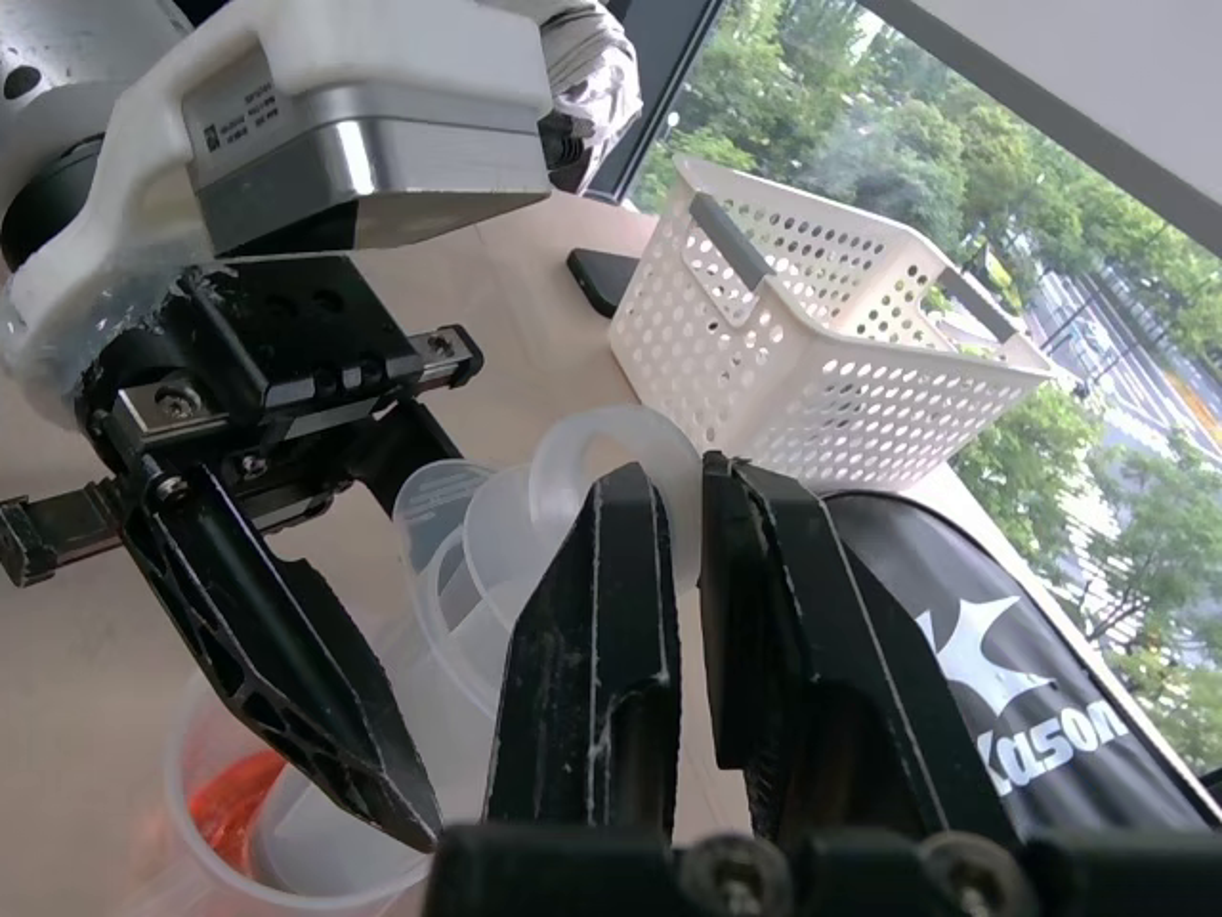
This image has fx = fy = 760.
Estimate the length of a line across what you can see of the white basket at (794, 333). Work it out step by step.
True size ≈ 24.7 cm
Endpoints: (633, 280), (1011, 406)
Size in pixels = sqrt((1011 - 633)^2 + (406 - 280)^2) = 398 px
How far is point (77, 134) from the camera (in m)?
0.14
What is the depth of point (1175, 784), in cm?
40.0
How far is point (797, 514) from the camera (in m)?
0.07
